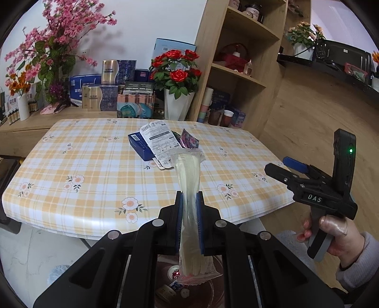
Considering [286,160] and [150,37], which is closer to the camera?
[286,160]

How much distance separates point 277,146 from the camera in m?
0.84

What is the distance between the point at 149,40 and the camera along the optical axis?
0.73 m

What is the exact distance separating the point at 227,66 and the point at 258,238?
1.03m

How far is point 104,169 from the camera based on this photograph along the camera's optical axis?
0.38 m

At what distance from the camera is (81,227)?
0.748ft

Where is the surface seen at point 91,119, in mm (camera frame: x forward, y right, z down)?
(600, -485, -190)

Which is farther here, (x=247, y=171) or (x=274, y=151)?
(x=274, y=151)

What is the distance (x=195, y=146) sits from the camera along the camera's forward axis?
0.56 meters

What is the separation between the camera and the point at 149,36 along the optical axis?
716 millimetres

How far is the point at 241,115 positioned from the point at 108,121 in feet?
2.81

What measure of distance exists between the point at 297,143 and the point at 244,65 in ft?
2.06

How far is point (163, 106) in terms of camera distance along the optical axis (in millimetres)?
955

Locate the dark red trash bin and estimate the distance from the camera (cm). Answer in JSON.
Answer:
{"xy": [165, 279], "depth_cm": 44.4}

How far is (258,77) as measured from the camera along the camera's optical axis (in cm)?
80.6

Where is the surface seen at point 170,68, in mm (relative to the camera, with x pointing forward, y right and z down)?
(585, -85, -418)

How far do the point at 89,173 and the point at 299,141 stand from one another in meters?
1.00
